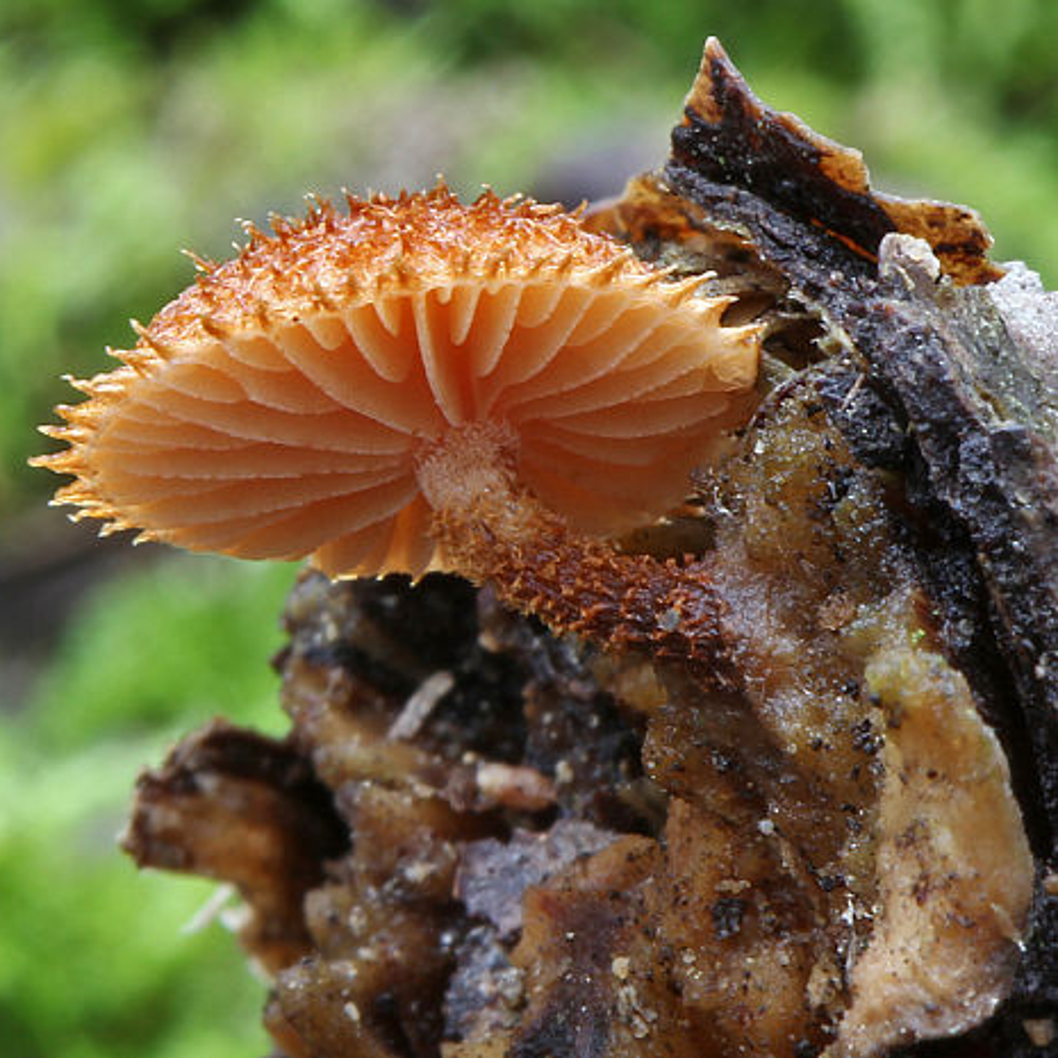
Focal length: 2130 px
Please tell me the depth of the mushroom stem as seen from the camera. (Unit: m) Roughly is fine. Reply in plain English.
Close to 0.04 m.
